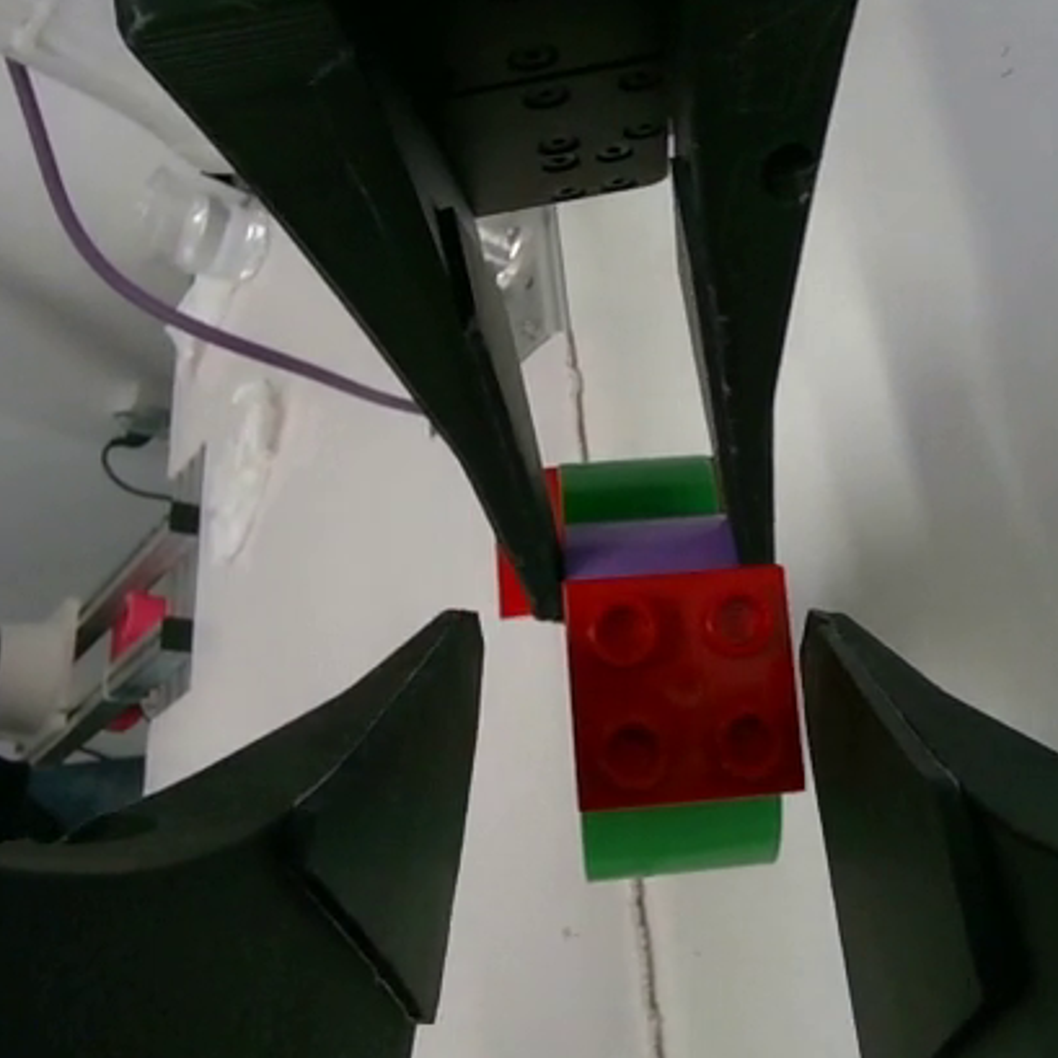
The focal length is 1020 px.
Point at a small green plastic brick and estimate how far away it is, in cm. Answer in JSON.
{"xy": [717, 831], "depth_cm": 15.9}
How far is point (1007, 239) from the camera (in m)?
0.344
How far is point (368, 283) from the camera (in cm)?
13.9
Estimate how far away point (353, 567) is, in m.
0.651
